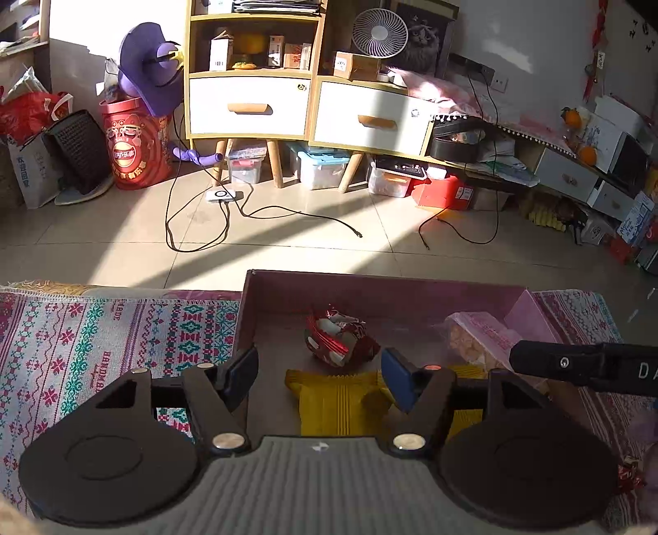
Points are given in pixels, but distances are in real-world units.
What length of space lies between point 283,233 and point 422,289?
2.135ft

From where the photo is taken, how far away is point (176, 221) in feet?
2.675

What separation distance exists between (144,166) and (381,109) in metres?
0.806

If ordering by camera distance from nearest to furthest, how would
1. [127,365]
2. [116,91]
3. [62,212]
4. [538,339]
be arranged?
[127,365], [538,339], [116,91], [62,212]

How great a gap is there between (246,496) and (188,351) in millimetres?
178

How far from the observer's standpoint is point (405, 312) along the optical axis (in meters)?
0.239

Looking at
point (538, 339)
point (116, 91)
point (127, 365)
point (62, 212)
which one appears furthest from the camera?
point (62, 212)

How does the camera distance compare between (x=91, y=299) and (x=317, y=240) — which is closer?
(x=91, y=299)

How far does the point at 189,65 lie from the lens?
0.649m

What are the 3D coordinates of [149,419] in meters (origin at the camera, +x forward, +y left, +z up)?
(0.062, 0.042, -0.034)

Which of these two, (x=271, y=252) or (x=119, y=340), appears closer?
(x=119, y=340)

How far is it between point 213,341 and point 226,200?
783 millimetres

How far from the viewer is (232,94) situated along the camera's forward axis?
73.1 centimetres

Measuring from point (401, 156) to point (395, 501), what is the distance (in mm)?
1029

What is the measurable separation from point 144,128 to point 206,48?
334 millimetres

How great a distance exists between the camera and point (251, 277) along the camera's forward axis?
204mm

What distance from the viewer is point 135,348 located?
0.193 meters

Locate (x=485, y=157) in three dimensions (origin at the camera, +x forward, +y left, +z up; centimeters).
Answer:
(91.6, -59.1, 44.2)

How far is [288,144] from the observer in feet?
3.149

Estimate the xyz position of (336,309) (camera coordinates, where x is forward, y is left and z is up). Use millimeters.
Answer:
(228, -13, -21)

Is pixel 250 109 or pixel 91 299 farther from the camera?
pixel 250 109

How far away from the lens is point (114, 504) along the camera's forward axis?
0.034 m

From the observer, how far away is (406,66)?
0.887 meters
